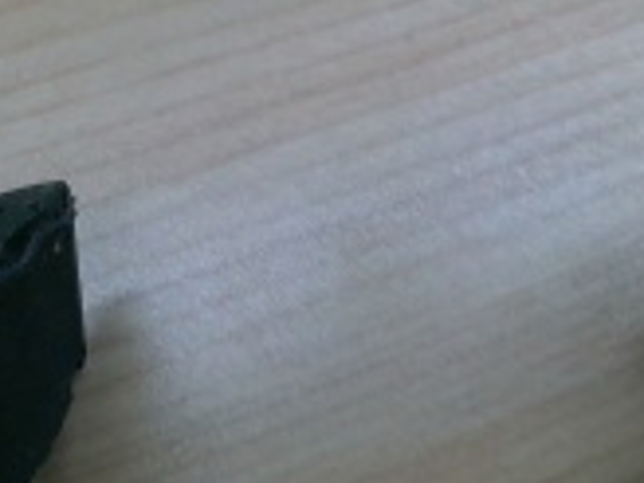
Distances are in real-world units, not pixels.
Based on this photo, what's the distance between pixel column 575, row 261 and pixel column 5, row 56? Approximately 8.5 centimetres
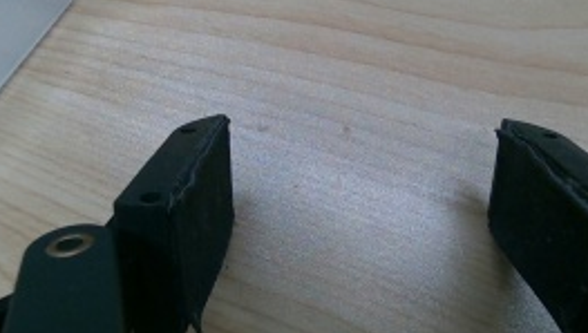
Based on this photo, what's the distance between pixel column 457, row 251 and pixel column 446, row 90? Approximately 4.1 centimetres
